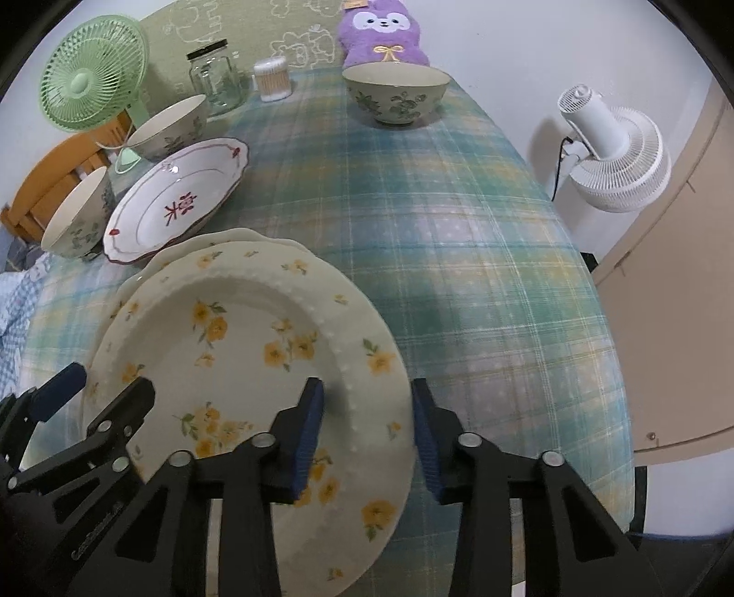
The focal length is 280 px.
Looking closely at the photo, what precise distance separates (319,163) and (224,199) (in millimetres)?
107

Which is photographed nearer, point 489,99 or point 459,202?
point 459,202

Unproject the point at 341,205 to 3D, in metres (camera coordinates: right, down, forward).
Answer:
(-0.020, -0.090, 0.220)

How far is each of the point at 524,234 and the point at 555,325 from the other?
0.08 m

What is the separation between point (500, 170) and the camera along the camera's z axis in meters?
0.24

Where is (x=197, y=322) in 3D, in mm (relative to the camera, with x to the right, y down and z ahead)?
(-91, 4, 136)

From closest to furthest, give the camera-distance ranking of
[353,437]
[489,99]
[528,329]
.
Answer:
1. [353,437]
2. [528,329]
3. [489,99]

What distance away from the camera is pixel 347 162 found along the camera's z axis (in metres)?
0.25

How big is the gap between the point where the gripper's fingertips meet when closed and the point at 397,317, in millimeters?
61

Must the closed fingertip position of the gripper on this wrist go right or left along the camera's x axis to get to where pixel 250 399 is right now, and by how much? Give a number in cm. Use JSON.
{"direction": "left", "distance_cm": 5.7}

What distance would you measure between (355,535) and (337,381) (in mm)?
60

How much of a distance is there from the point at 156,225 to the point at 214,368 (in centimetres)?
20.0

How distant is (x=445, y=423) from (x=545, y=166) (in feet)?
2.76

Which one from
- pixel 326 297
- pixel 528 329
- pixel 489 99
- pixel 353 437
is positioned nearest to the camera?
pixel 353 437

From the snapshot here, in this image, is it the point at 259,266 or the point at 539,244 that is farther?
the point at 539,244

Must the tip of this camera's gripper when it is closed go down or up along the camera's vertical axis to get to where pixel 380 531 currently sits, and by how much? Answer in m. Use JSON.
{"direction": "down", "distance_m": 0.039}

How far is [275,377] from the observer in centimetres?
12.3

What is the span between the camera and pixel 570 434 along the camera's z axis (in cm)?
13.5

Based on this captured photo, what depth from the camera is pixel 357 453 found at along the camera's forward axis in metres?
0.09

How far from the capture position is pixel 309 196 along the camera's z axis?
0.23 metres

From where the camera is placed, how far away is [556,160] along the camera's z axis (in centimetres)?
57.2

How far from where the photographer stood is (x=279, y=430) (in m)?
0.08

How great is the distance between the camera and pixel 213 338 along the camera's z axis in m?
0.14

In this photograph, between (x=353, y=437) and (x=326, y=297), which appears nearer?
(x=353, y=437)

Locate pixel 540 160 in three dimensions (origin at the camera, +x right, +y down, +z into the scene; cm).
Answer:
(48.6, -42.7, 58.7)

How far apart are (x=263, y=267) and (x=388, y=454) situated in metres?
0.10

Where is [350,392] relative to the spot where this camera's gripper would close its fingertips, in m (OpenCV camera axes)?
(-0.006, -0.009, -0.030)
